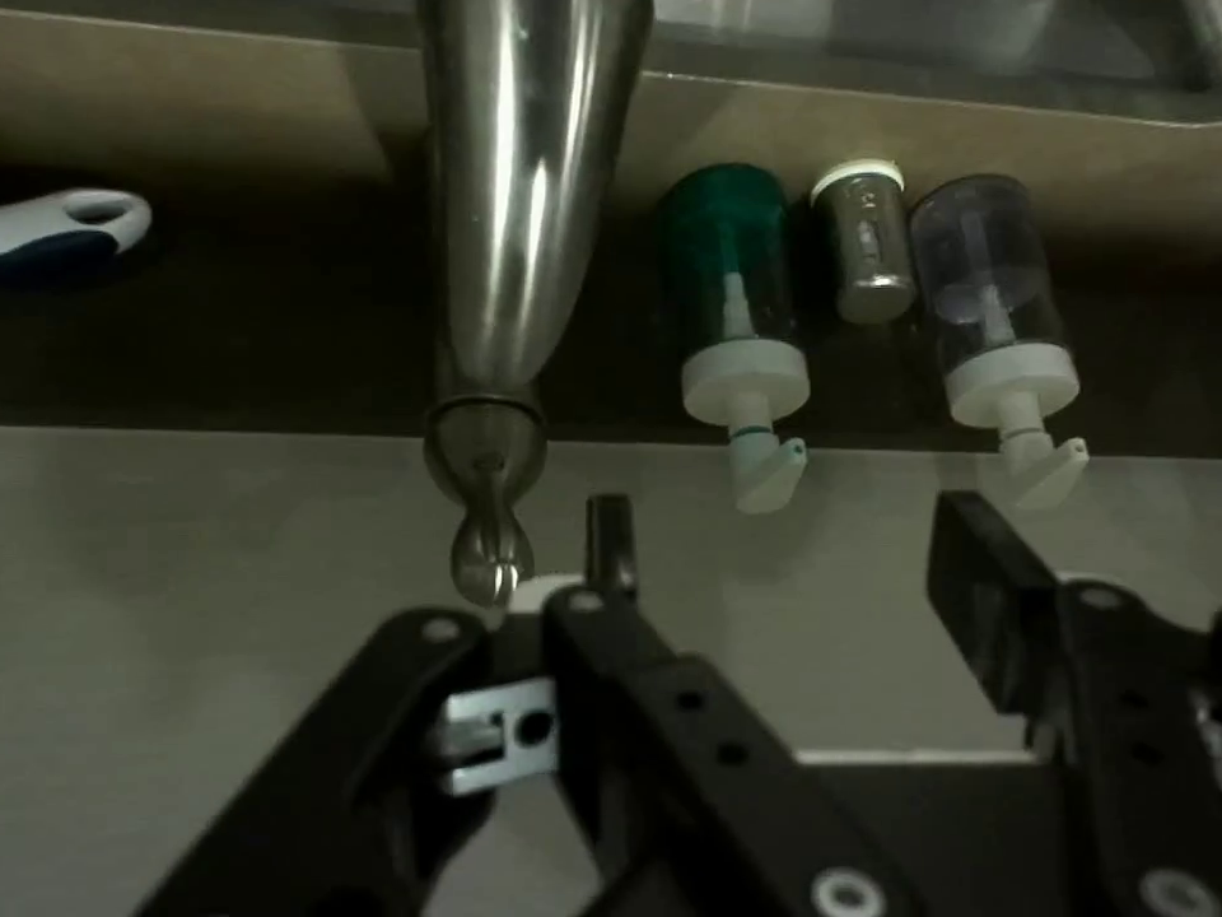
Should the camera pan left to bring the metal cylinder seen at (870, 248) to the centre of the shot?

no

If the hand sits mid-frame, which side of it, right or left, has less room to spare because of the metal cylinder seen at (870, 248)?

right

